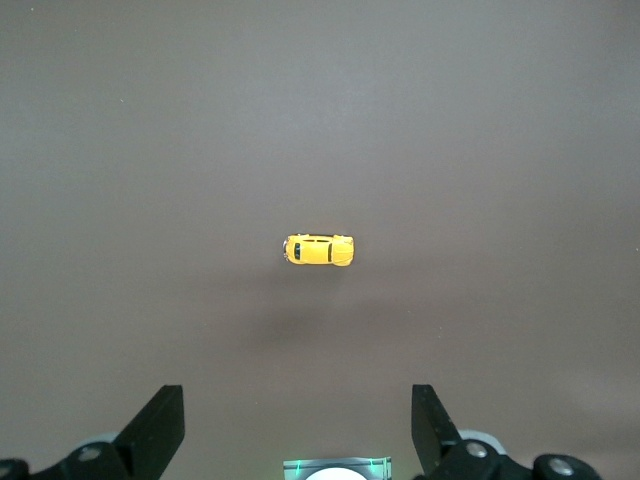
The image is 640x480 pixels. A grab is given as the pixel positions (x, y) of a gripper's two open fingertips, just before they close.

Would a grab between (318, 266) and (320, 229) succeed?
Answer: Yes

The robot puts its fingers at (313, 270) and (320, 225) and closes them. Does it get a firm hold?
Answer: Yes

